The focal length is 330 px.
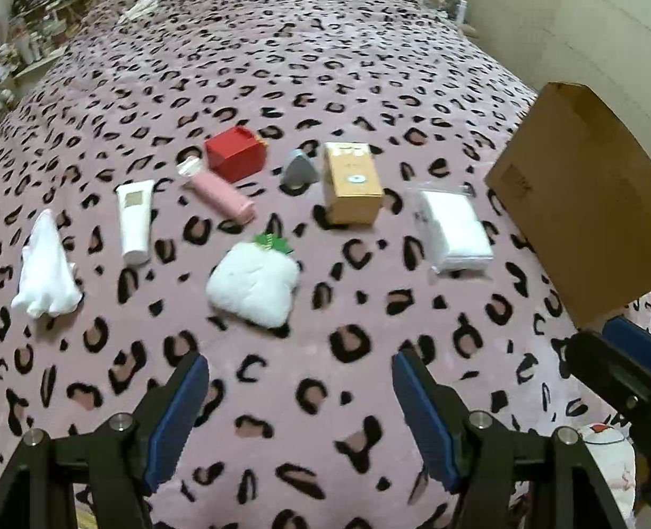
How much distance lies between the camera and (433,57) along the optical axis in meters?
0.63

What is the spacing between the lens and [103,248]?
0.29m

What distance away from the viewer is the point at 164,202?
1.070 feet

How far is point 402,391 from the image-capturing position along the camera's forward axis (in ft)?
0.34

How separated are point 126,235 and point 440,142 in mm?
403

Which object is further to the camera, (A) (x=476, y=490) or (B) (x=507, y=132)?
(B) (x=507, y=132)

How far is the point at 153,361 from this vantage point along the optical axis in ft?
0.82

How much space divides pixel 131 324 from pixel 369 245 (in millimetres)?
243

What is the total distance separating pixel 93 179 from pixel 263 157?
0.23m

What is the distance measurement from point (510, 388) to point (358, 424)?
15.6 centimetres

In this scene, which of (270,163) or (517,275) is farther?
(270,163)

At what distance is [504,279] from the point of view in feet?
1.04

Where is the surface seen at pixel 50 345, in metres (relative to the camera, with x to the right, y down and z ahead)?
(-0.276, 0.082, 0.235)

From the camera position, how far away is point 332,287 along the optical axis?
0.975 feet

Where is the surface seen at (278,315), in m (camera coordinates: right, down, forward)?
(-0.038, 0.042, 0.260)

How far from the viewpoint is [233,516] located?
197mm

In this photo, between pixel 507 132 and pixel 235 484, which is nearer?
pixel 235 484

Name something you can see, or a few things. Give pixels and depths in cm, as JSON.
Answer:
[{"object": "white plush", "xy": [253, 280], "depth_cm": 26.1}]
